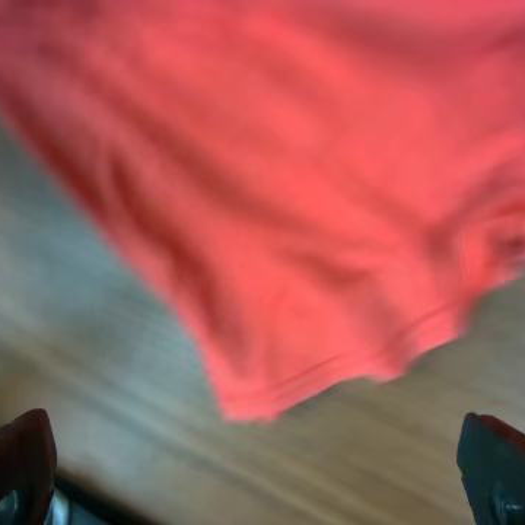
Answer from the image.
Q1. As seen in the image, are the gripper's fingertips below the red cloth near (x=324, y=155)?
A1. Yes.

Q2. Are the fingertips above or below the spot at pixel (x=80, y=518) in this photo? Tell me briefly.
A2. The fingertips appear above the spot at pixel (x=80, y=518) in the photo.

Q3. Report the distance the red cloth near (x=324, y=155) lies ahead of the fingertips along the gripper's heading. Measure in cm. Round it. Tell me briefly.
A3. 15 cm.

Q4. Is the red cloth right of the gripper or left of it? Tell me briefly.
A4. Easy: right.

